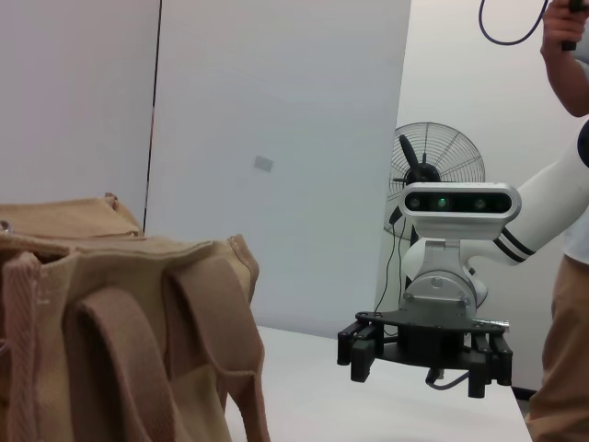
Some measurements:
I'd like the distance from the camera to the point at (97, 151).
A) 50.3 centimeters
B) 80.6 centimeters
B
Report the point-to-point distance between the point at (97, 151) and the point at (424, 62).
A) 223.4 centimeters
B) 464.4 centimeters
A
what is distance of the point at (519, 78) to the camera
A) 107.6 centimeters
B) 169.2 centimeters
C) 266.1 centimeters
C
